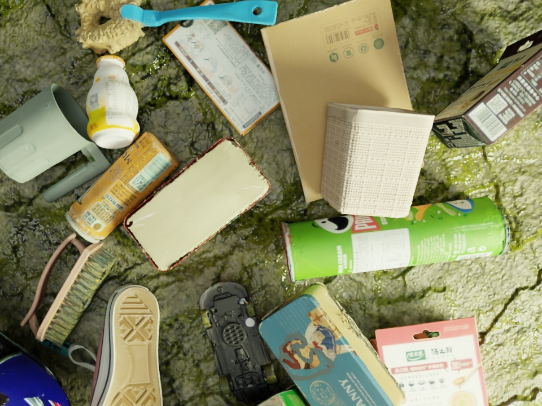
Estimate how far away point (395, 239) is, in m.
0.559
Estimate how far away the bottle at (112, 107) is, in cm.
62.5
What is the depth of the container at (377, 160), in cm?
56.2
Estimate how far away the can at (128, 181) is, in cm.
63.6
